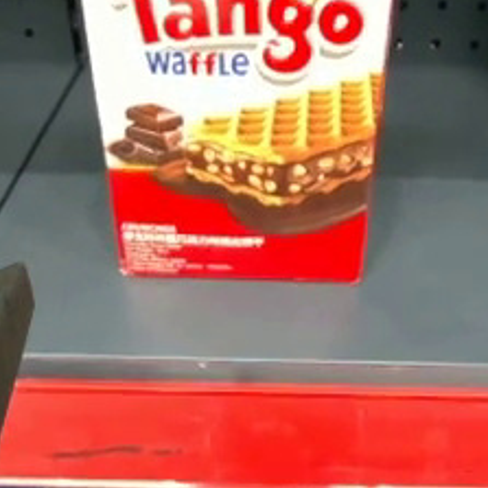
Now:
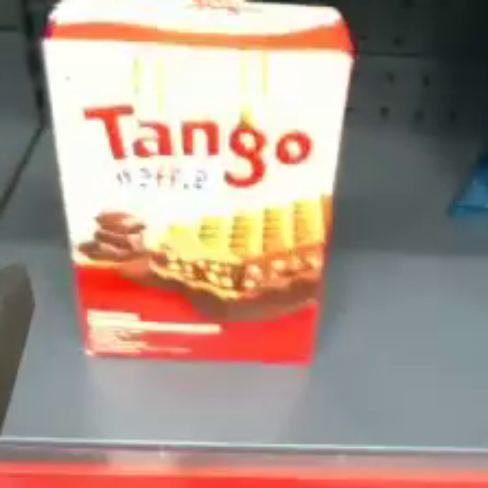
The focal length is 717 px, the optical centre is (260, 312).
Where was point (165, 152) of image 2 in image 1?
[200, 32]
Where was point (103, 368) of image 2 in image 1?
[140, 289]
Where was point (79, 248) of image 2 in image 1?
[111, 149]
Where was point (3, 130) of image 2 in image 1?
[39, 72]
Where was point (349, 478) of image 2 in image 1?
[406, 393]
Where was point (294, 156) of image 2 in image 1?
[341, 32]
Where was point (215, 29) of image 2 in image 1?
out of view
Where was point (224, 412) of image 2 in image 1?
[268, 328]
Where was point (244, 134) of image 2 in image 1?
[285, 7]
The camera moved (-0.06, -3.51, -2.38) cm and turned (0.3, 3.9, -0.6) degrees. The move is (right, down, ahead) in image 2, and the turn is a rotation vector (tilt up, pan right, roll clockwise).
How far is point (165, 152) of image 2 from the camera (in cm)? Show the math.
In image 1: (200, 32)
Lens distortion: small
Corrected for the turn = (200, 32) rotated by (-0.3, -3.9, 0.6) degrees = (154, 33)
Parallax in y = 33 - 152 = -119 px
Pixels from centre = 33 - 312 = -279 px
Depth = (focal length * move down - pixels from centre * move ahead) / parallax = (717 * (-3.51) - (-279) * (-2.38)) / (-119) = (-2516.67 - 664.02) / (-119) = -3180.69 / (-119) = 26.7 cm
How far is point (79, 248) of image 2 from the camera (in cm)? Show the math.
In image 1: (111, 149)
Lens distortion: small
Corrected for the turn = (111, 149) rotated by (-0.3, -3.9, 0.6) degrees = (61, 148)
Parallax in y = 148 - 248 = -100 px
Pixels from centre = 148 - 312 = -164 px
Depth = (focal length * move down - pixels from centre * move ahead) / parallax = (717 * (-3.51) - (-164) * (-2.38)) / (-100) = (-2516.67 - 390.32) / (-100) = -2906.99 / (-100) = 29.1 cm
